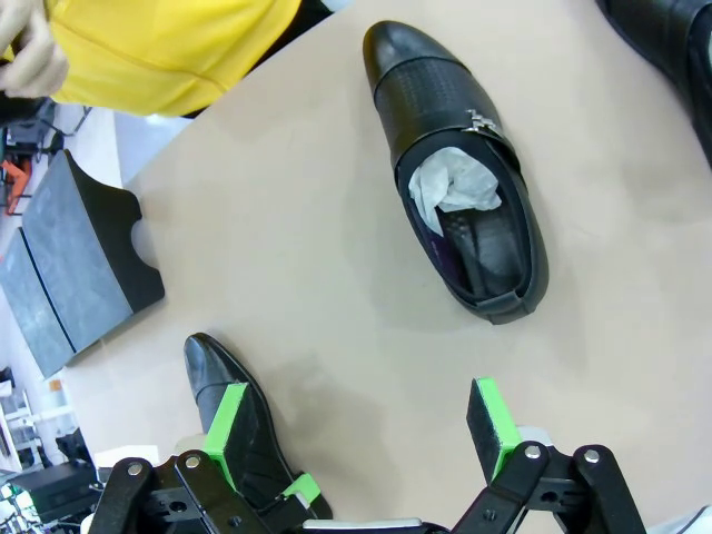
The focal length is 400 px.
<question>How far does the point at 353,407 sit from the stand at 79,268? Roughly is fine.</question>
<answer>approximately 41 cm</answer>
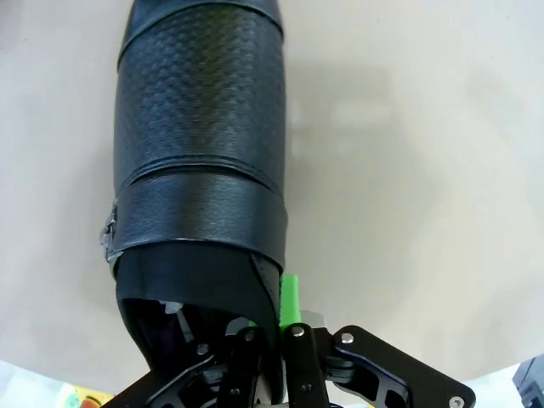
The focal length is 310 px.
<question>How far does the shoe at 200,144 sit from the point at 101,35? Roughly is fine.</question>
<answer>approximately 12 cm</answer>
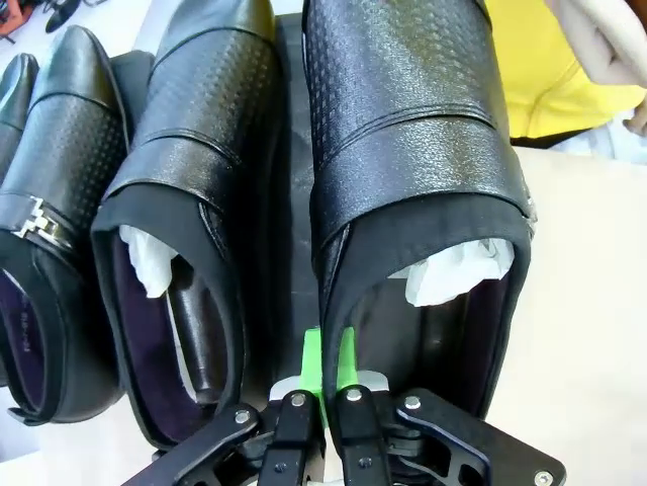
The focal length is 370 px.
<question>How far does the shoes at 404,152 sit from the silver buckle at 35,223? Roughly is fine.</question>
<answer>approximately 18 cm</answer>
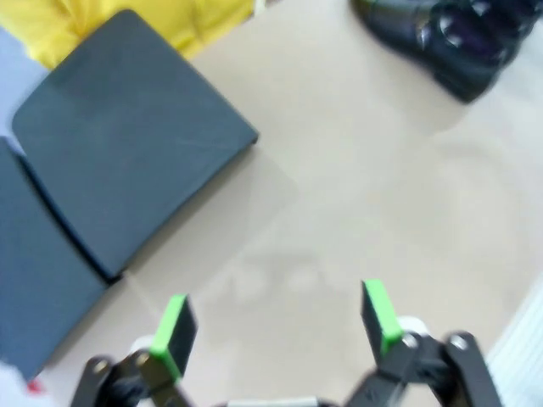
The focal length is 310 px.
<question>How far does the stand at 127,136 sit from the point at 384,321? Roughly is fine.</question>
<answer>approximately 29 cm</answer>
